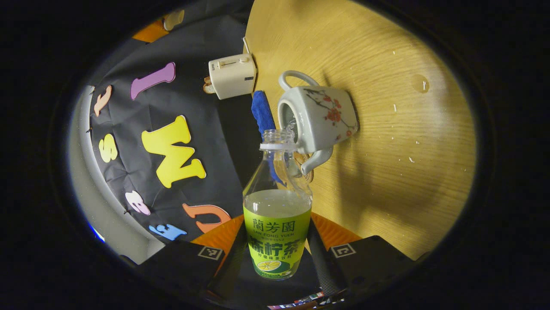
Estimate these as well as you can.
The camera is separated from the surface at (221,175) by 61.0 cm.
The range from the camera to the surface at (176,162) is 54.3 cm.
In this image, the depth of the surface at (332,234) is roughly 8.7 cm.
